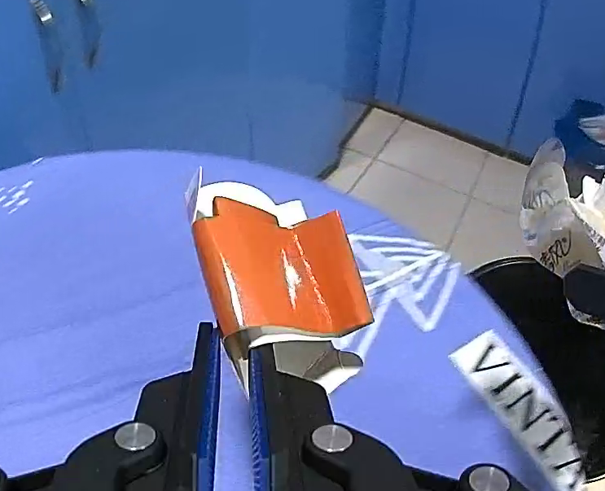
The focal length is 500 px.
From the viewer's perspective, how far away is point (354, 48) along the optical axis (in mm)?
1242

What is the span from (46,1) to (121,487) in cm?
51.9

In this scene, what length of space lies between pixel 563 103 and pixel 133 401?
1397 mm

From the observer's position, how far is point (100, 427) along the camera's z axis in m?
0.242

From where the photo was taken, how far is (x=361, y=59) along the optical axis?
4.346 ft

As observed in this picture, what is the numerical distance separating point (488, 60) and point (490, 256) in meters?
0.564

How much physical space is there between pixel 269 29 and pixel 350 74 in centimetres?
48.4

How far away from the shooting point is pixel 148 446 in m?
0.073

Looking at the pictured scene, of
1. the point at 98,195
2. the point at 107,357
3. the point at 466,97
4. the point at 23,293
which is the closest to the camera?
the point at 107,357

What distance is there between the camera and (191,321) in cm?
29.8

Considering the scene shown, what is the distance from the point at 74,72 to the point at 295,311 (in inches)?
20.12

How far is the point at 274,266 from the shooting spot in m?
0.125

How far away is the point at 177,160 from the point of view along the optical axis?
0.410 meters

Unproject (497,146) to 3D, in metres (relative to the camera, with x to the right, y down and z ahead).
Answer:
(0.617, -0.301, 1.477)

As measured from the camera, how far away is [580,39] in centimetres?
111.9

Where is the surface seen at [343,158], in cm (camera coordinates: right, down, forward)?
(11.9, -24.8, 143.1)

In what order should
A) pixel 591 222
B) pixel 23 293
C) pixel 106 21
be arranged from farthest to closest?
pixel 106 21
pixel 23 293
pixel 591 222

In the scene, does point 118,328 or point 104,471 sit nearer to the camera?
point 104,471

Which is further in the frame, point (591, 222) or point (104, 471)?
point (591, 222)

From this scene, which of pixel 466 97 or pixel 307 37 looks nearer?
pixel 307 37

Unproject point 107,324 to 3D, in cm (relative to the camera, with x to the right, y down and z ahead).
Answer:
(-11.8, 5.0, 29.0)

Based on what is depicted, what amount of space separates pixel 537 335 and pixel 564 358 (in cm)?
4.2

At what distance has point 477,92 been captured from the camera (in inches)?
54.87
